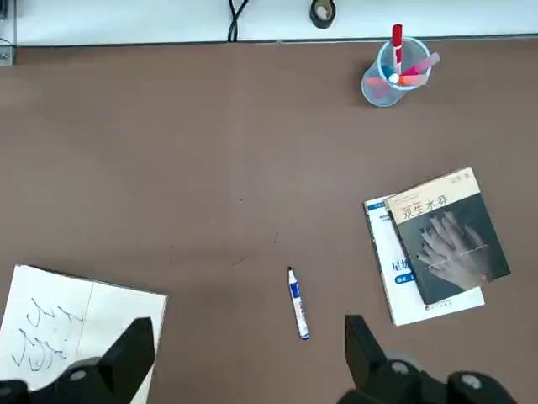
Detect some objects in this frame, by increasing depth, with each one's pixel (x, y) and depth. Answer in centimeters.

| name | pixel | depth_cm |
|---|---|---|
| red marker | [397, 30] | 50.1 |
| pink marker | [433, 59] | 50.8 |
| orange marker | [404, 80] | 52.9 |
| clear blue plastic cup | [414, 50] | 53.7 |
| dark cover book | [448, 236] | 58.7 |
| open notebook | [52, 321] | 59.2 |
| white blue book | [406, 305] | 60.0 |
| white blue marker | [293, 285] | 60.0 |

